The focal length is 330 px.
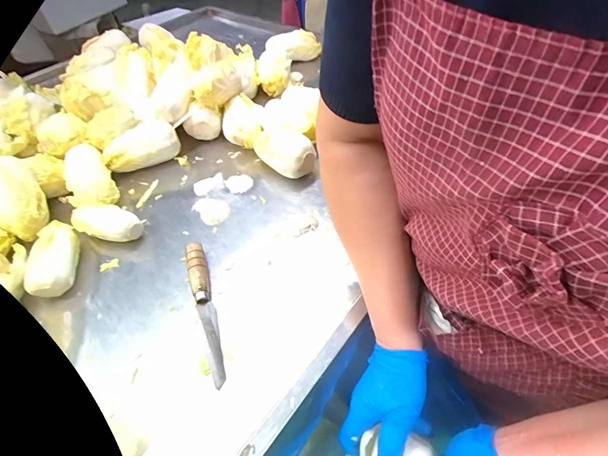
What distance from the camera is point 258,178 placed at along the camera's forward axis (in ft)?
1.981

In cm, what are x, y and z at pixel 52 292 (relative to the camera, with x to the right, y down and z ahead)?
(-34.6, 8.9, 45.7)

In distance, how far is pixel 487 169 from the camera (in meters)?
0.176

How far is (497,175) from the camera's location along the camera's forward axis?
171mm

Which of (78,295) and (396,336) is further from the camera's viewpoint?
(78,295)

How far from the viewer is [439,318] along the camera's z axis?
348mm

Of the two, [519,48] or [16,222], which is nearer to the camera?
[519,48]

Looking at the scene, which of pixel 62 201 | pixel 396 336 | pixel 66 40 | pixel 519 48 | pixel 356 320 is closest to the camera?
pixel 519 48

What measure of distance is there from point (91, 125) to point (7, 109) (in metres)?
0.214

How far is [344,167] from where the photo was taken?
334 mm

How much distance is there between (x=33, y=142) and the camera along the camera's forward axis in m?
0.673

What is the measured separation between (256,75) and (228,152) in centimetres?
23.4

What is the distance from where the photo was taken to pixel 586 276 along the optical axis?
16.0 centimetres

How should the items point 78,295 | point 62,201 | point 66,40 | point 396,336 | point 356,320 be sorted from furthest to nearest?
point 66,40
point 62,201
point 78,295
point 356,320
point 396,336

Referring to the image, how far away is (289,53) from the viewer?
2.714 ft

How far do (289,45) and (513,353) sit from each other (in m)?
0.811

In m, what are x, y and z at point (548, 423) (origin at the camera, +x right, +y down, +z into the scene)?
(0.203, 0.162, 0.275)

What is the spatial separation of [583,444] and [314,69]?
85.7 cm

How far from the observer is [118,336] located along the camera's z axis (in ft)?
1.417

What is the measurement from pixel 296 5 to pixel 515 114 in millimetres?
1518

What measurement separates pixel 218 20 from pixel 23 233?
2.987 feet

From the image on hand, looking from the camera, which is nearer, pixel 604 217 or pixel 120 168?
pixel 604 217

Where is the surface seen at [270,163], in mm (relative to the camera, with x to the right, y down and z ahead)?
(-58, -113, 583)
